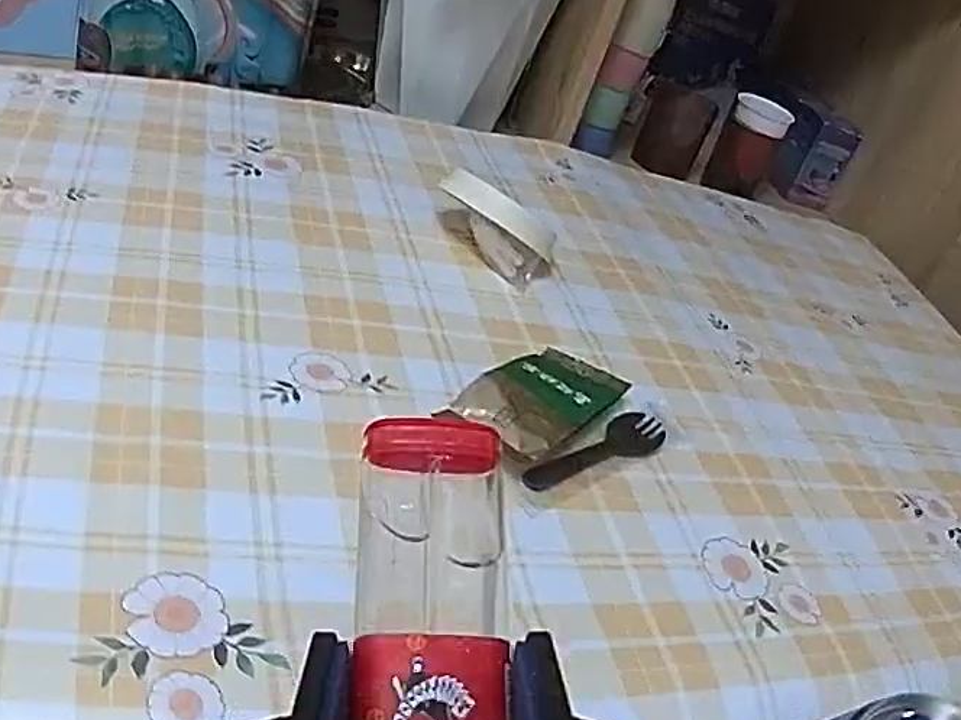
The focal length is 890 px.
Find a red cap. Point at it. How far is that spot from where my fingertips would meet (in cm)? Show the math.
Where the fingertips would meet: at (423, 659), depth ≈ 13.1 cm
Red cap: at (468, 448), depth ≈ 14.0 cm
Ahead = object depth − fingertip depth = 14.0 − 13.1 = 0.9 cm
Right of the fingertips ≈ 0.7 cm
Down from the fingertips ≈ -3.1 cm
Straight-line distance = √(ahead² + right² + down²) = √(0.9² + 0.7² + (-3.1)²) = 3.3 cm
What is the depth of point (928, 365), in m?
0.699
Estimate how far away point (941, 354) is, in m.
0.728
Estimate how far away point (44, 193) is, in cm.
49.4
